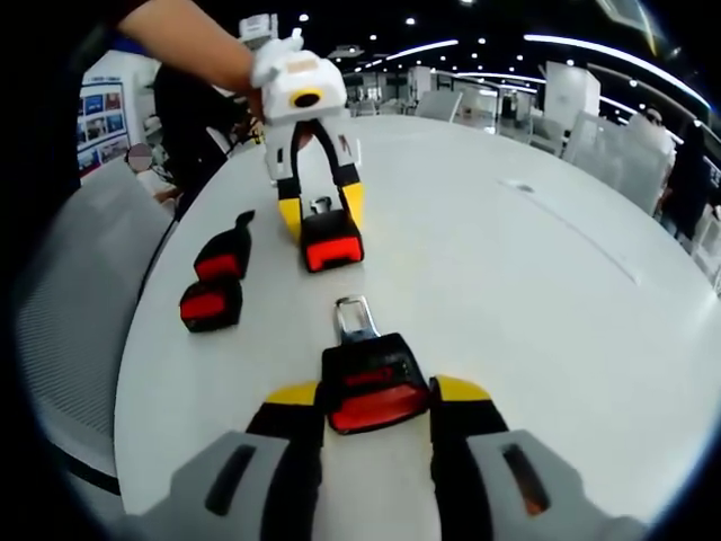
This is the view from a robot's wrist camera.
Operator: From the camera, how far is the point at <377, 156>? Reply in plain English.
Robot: From the viewpoint of this photo, the point at <377, 156> is 0.485 metres away.
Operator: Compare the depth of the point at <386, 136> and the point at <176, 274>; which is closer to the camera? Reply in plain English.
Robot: Between the point at <386, 136> and the point at <176, 274>, the lens is nearest to the point at <176, 274>.
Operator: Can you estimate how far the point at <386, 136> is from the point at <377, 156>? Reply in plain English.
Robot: The straight-line distance between the point at <377, 156> and the point at <386, 136> is 0.262 metres.
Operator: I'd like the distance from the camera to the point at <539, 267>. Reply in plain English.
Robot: Along the camera's viewing axis, the point at <539, 267> is 0.192 metres out.
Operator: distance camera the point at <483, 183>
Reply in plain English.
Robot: The camera is separated from the point at <483, 183> by 0.347 metres.
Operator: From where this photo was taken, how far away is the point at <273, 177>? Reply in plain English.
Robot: The camera is separated from the point at <273, 177> by 0.202 metres.
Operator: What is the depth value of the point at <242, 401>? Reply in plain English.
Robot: The distance between the camera and the point at <242, 401> comes out to 0.120 metres.
